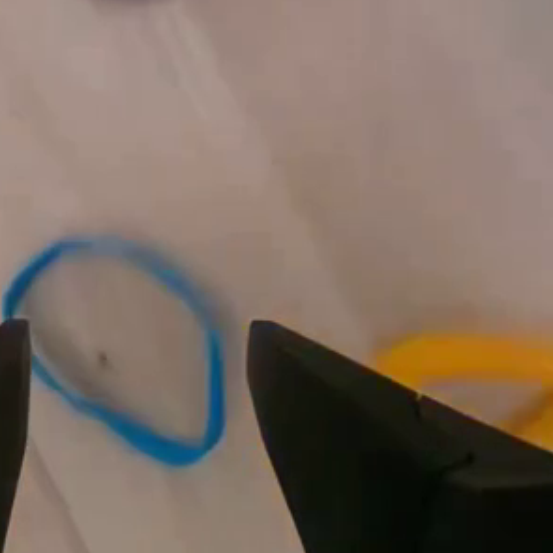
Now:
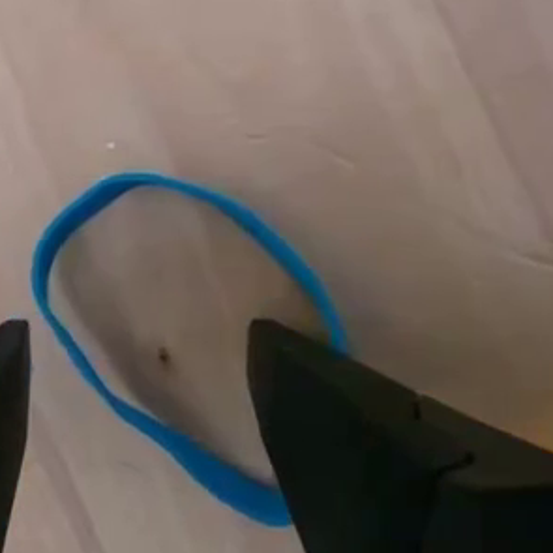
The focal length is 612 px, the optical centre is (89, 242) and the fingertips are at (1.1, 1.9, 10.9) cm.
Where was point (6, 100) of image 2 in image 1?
out of view
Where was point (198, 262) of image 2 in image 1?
[125, 301]
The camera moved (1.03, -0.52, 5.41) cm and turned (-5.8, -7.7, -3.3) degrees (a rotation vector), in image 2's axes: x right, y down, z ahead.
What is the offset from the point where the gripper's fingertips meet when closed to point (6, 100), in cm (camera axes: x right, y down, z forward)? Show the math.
In image 1: out of view, so can't triangulate
Depth by eye ≈ 11.6 cm
Right of the camera = (x - centre x) * depth / focal length = (6 - 89) * 11.6 / 612 = -1.6 cm
Down from the camera = (y - centre y) * depth / focal length = (100 - 242) * 11.6 / 612 = -2.7 cm
From the fingertips = (right, down, depth) - fingertips = (-1.6, -2.7, 11.6) - (1.1, 1.9, 10.9) = (-2.7, -4.6, 0.7) cm
Would the fingertips close on that exact spot? no
